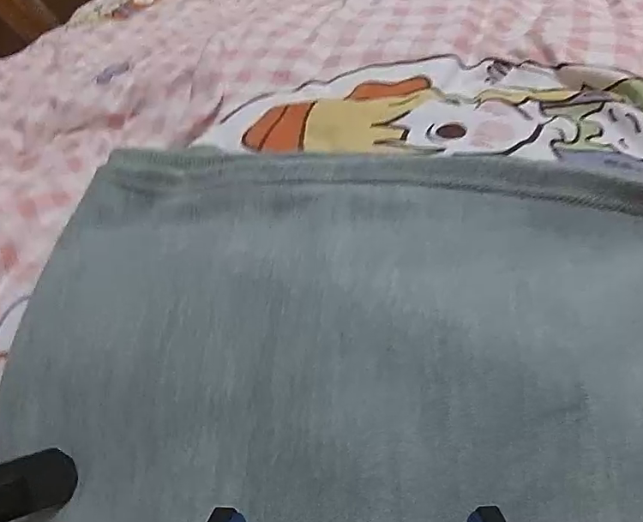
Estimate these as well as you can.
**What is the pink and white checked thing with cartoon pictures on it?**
It is a patterned fabric that looks like a bedsheet or bed cover.

**How far back from the lens is the spot at pixel (401, 340)? [mm]**
Roughly 148 millimeters from the viewpoint.

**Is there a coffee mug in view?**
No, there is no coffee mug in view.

**From the camera's viewpoint, is pixel (317, 489) closer in than pixel (81, 330)? (Y/N)**
Y

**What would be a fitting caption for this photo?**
Grey cloth spread over cartoon-print bedding

**Okay, how far behind pixel (283, 397) does pixel (527, 27) sit? [mm]**
by 255 millimeters

